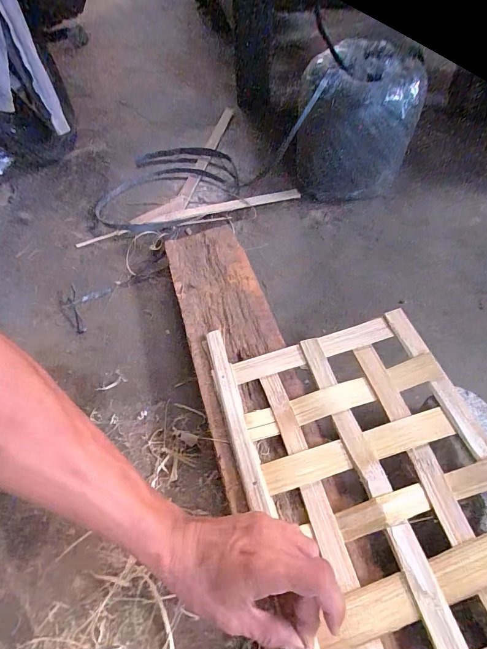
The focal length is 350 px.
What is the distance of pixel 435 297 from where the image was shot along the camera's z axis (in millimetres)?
507

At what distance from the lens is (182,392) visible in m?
0.440

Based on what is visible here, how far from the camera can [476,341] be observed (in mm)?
467

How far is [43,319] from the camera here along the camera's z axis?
512 millimetres

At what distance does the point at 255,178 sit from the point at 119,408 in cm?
45.3

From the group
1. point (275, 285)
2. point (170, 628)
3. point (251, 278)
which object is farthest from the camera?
point (275, 285)

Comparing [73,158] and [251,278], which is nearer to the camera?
[251,278]

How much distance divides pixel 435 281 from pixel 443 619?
41.1 cm

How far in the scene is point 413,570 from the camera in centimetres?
27.7

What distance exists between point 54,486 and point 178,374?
22.9 cm

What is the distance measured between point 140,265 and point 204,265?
0.442 ft

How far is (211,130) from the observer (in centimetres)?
80.4

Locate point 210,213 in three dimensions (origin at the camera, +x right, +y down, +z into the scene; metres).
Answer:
(-0.057, -0.193, 0.607)

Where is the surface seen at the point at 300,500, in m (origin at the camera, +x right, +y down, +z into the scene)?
(0.053, 0.163, 0.323)

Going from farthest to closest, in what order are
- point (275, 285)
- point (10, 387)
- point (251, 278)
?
point (275, 285) > point (251, 278) > point (10, 387)

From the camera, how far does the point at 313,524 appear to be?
1.018 feet

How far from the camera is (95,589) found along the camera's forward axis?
337 mm

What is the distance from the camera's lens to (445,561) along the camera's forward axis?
28.0cm

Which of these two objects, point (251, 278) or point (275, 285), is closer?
point (251, 278)

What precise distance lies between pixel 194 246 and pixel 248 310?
0.462 ft

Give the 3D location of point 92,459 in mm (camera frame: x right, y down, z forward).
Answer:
(-107, 96, 248)

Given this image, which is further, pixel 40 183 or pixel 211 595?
pixel 40 183

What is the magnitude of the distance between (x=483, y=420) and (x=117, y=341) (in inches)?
17.43
